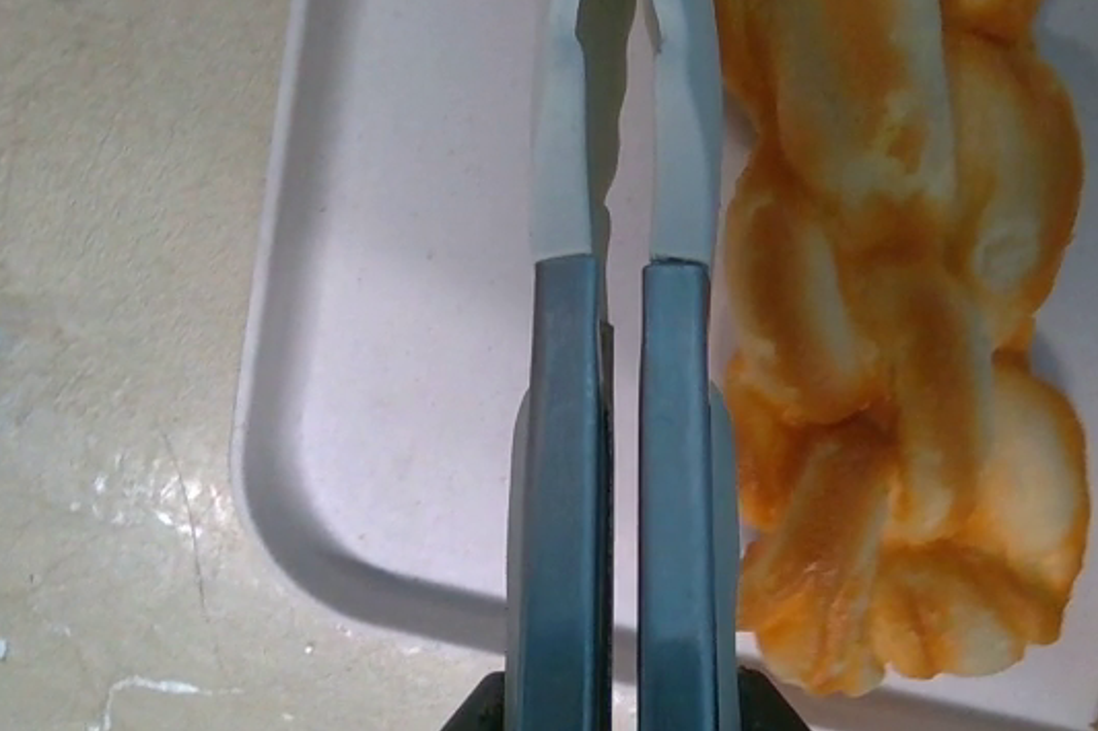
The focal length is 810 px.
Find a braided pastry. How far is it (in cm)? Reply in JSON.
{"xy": [901, 318], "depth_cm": 13.6}
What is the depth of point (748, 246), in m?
0.139
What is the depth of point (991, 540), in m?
0.150
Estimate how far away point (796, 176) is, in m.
0.136
